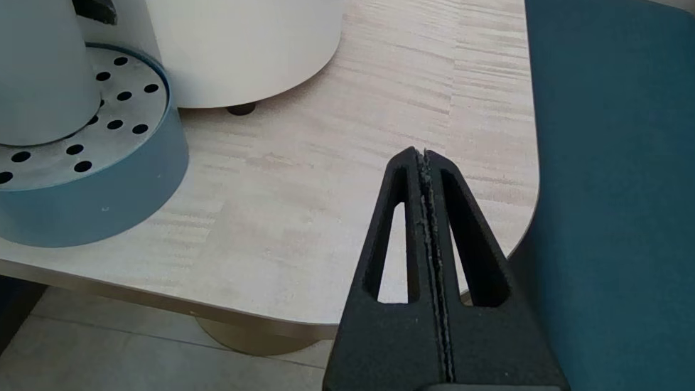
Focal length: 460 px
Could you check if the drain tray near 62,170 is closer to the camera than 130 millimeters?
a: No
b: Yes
a
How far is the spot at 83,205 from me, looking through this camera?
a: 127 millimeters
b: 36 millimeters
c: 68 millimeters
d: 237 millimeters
d
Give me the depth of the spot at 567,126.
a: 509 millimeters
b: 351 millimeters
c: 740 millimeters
c
